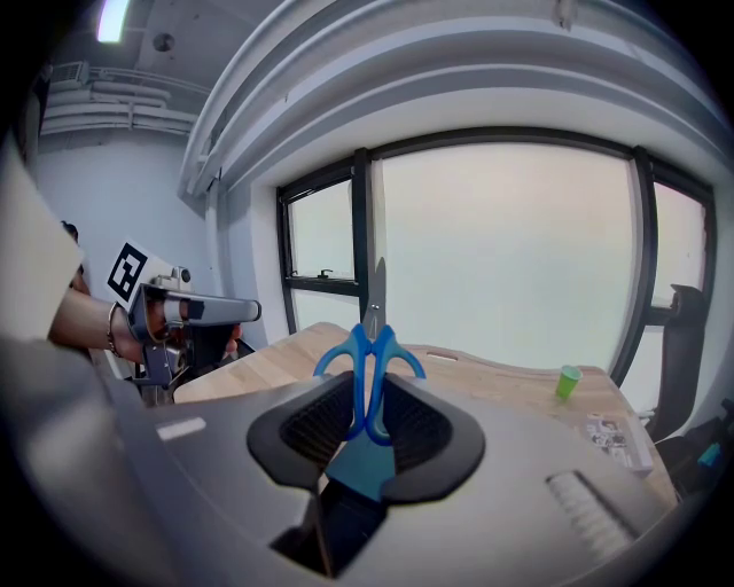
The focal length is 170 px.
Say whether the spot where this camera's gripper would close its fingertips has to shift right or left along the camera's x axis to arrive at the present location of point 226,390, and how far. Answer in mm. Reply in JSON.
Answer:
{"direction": "left", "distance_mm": 458}

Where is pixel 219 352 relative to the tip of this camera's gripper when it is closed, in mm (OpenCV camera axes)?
(-185, 26, 64)

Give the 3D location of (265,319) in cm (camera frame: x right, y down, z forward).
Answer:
(-95.7, 26.6, 141.0)

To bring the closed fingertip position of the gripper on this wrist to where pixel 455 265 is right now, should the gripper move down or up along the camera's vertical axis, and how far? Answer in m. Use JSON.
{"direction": "up", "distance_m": 0.186}

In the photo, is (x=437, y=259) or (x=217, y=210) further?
(x=217, y=210)

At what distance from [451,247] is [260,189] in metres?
1.547

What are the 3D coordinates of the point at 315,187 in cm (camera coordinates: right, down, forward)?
(-41.3, -76.4, 114.6)

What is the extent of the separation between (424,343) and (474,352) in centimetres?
30.7

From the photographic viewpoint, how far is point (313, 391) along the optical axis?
0.078 m

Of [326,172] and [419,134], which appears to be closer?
[419,134]

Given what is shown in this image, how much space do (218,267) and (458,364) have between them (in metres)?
2.187

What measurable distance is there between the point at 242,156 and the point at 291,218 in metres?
0.705

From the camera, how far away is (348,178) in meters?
1.014

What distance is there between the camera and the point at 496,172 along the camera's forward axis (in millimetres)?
664

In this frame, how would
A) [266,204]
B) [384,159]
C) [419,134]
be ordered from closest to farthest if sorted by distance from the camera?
[419,134] → [384,159] → [266,204]

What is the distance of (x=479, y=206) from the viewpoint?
750 millimetres

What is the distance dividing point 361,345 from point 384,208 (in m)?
1.044

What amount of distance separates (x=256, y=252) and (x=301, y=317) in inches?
28.10

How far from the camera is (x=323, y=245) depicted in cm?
128.6

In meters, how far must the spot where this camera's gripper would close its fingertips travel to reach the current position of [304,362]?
0.597

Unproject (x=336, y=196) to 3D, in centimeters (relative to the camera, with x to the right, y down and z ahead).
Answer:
(-24.5, -65.6, 111.6)

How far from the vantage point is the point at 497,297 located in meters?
0.797

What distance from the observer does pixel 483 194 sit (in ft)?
2.381

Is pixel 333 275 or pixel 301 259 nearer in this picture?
pixel 333 275

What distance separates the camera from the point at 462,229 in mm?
820

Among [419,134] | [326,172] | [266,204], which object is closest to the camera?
[419,134]

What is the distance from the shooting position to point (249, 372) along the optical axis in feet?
1.700
